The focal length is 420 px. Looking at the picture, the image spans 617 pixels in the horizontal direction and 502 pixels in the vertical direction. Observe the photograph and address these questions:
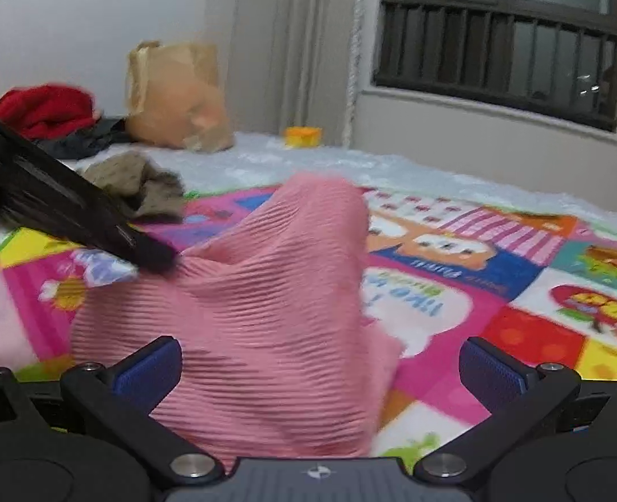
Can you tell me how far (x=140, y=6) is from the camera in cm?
152.0

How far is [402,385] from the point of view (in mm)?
299

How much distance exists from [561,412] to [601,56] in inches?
95.28

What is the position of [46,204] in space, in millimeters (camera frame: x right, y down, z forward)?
(-97, -16, 136)

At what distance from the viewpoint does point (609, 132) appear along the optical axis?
1709 millimetres

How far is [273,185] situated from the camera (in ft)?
2.739

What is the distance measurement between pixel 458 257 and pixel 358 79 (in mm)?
2003

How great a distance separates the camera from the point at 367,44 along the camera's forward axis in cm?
222.2

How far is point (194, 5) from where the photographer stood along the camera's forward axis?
5.766 feet

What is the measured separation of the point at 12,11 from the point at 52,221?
5.093 ft

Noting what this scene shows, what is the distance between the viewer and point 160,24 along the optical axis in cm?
164.3

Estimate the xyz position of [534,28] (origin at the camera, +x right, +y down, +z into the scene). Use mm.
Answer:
(1216, -1190, 1838)

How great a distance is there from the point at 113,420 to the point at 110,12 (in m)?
1.851

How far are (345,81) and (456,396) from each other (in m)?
2.249

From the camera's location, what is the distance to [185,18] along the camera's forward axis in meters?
1.745

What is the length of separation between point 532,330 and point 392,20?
233.8 cm

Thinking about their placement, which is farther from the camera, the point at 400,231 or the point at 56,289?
the point at 400,231

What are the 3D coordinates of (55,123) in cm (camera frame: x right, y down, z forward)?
(-76.0, -37.4, 107.5)

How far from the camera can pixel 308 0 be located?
220.5cm

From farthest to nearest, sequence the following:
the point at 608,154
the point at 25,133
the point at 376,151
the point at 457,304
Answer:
the point at 376,151, the point at 608,154, the point at 25,133, the point at 457,304

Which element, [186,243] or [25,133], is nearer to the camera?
[186,243]

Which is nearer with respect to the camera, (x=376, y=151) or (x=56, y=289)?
(x=56, y=289)

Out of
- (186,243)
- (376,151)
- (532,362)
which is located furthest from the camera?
(376,151)
